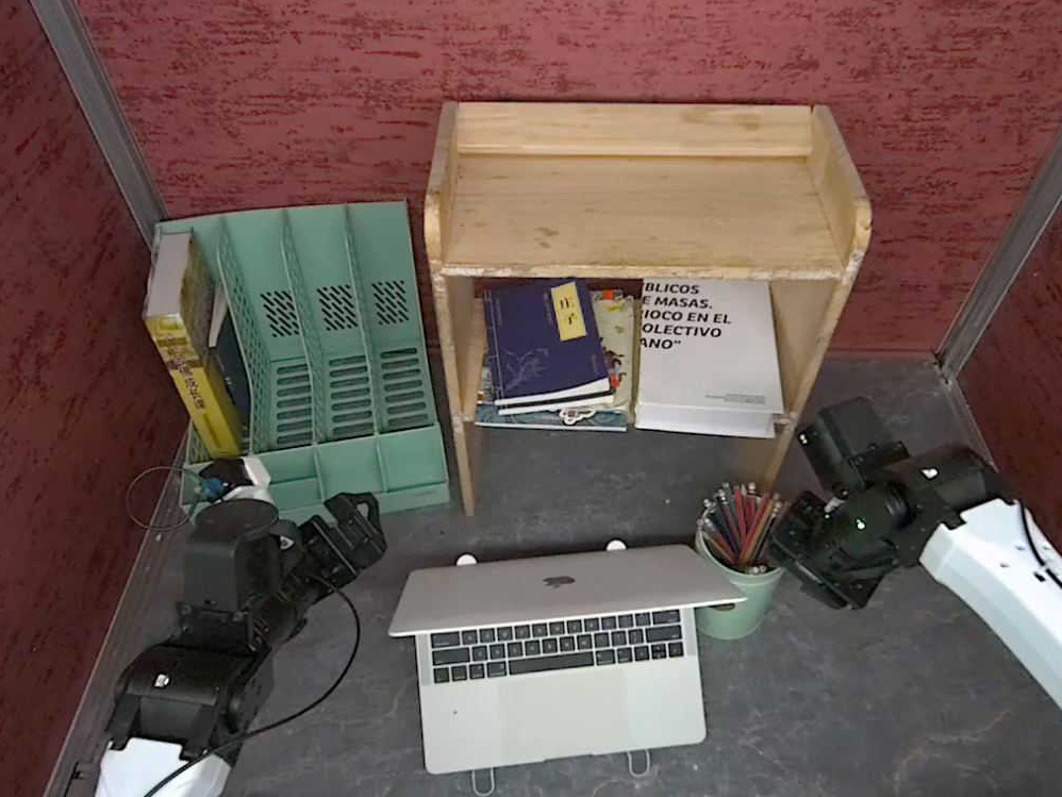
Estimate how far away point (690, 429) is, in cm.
87.2
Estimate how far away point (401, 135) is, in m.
0.975
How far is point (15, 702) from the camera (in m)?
0.809
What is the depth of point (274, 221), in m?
1.035
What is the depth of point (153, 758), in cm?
47.0
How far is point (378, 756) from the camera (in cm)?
84.4
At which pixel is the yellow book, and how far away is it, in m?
(178, 308), 0.909 m
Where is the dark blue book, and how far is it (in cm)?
(544, 342), 90.5 cm
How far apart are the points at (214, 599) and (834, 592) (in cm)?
51.5
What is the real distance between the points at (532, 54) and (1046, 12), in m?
0.580
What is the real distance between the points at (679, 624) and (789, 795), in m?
0.210
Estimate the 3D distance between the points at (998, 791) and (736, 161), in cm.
73.1
